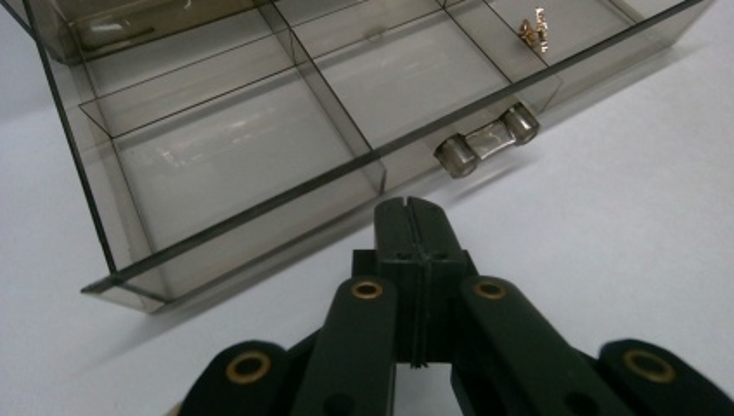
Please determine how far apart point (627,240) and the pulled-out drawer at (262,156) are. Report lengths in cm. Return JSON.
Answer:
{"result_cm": 12.8}
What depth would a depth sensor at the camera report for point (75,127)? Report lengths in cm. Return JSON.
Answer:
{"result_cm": 10.7}
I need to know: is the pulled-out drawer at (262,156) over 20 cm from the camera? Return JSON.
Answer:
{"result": false}
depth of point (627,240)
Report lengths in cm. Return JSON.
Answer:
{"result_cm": 12.4}
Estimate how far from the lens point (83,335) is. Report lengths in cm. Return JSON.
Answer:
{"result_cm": 10.7}
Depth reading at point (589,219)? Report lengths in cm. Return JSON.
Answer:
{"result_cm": 12.7}
